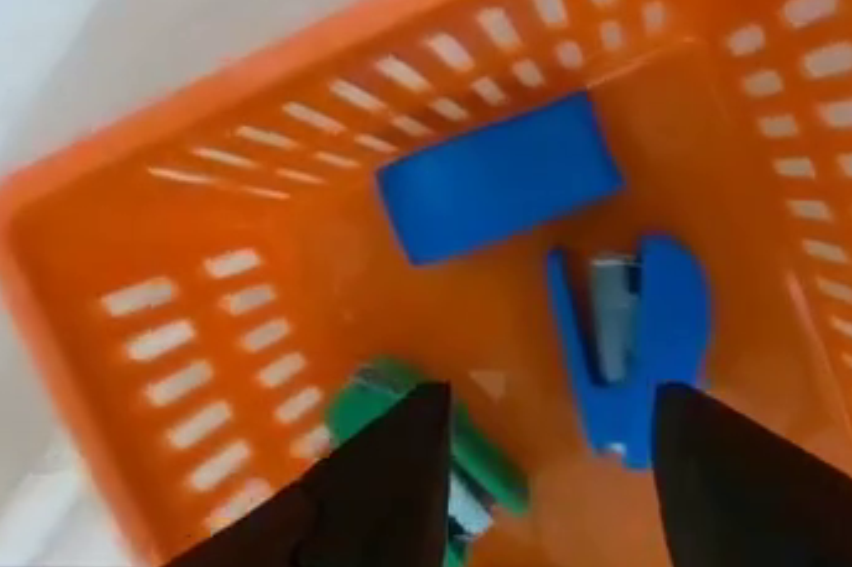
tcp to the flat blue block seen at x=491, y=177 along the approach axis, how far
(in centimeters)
About 2.6 centimeters, forward only.
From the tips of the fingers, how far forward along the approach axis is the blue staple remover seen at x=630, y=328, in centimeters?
About 2.6 centimeters along the axis.
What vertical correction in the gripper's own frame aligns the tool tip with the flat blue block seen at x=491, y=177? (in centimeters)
Move 2.8 centimeters up.
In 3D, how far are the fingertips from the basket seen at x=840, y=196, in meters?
About 0.051 meters.
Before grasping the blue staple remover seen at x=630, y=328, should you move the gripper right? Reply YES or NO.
YES
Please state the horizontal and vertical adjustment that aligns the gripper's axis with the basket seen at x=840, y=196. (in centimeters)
Move the gripper 4.1 centimeters right and 2.8 centimeters up.
